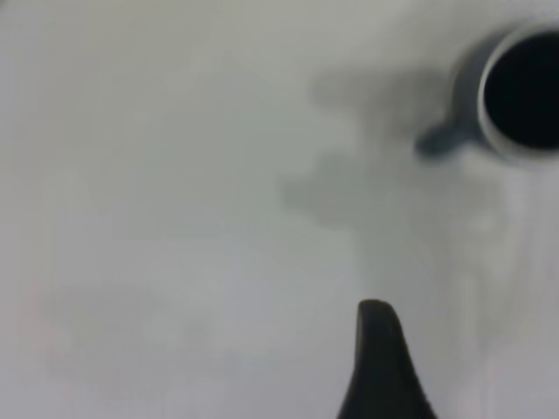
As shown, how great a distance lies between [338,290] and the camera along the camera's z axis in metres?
0.46

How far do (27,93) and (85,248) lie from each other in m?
0.15

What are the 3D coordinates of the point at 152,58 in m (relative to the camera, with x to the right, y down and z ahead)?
(-0.112, -0.133, 0.454)

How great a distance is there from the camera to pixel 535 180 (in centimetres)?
40.5

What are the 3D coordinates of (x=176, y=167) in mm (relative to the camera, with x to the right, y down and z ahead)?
(-95, -43, 469)

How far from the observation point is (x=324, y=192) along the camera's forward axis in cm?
44.4

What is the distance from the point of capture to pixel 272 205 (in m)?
0.46

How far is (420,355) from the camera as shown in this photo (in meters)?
0.45

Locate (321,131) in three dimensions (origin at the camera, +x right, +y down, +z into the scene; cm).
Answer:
(2.9, -6.9, 43.4)

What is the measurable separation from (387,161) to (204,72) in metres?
0.17

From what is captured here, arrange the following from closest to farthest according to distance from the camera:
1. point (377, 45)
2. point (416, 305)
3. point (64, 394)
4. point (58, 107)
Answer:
1. point (377, 45)
2. point (416, 305)
3. point (58, 107)
4. point (64, 394)

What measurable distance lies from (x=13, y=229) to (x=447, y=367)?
0.42m

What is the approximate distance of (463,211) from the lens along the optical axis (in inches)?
16.60

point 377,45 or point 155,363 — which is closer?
point 377,45

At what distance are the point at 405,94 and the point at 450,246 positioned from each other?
0.412ft

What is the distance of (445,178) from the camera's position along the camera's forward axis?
16.51 inches

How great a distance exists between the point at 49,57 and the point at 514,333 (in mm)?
458

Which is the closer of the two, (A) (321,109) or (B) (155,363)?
(A) (321,109)

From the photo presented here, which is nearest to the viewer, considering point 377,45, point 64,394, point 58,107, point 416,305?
point 377,45

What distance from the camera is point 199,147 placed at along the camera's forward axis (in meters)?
0.46

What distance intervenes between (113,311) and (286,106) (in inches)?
10.08

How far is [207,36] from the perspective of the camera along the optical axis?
44.0cm
